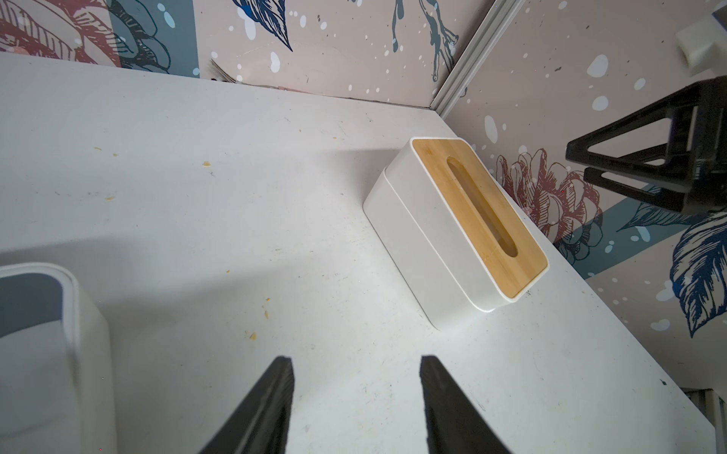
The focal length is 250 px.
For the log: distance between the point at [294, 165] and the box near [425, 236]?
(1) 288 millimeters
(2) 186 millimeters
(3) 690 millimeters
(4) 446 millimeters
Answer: 2
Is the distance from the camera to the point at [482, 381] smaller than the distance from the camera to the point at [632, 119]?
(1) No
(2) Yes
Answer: 1
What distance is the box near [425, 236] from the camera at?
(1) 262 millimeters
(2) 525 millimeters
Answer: 1
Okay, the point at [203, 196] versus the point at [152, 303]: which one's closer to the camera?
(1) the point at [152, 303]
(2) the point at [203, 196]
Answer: 1
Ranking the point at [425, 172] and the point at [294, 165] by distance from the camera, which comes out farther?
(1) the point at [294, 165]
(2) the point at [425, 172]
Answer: 1
